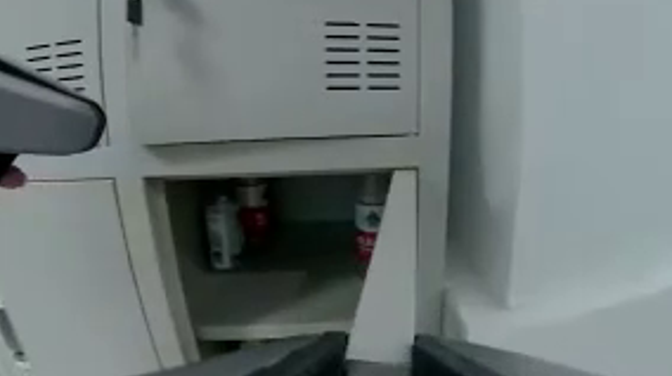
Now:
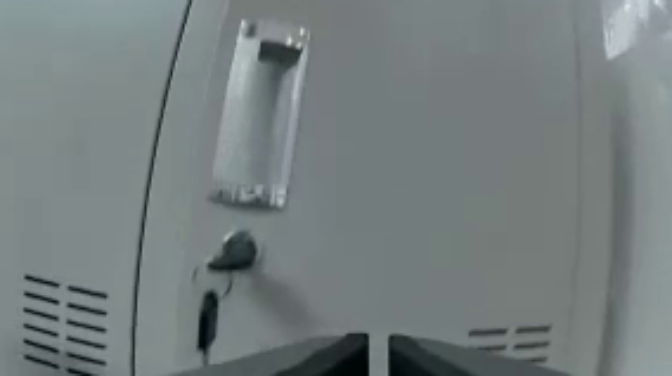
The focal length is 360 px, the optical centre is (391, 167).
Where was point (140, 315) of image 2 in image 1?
[101, 52]
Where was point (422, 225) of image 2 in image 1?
out of view
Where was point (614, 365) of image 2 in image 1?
[470, 79]
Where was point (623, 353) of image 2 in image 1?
[477, 69]
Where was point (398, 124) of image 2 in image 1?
out of view
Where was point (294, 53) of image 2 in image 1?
out of view
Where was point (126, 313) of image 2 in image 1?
[92, 53]
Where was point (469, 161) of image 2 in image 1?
out of view
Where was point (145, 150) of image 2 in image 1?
out of view
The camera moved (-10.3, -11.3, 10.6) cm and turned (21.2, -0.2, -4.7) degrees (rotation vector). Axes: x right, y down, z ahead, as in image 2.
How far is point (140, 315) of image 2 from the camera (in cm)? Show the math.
Match in image 1: (101, 52)
Lens distortion: too large to triangulate
Depth by eye ≈ 18.8 cm
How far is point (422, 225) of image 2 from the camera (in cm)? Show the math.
Match in image 1: out of view, so can't triangulate
Depth by eye ≈ 21.9 cm
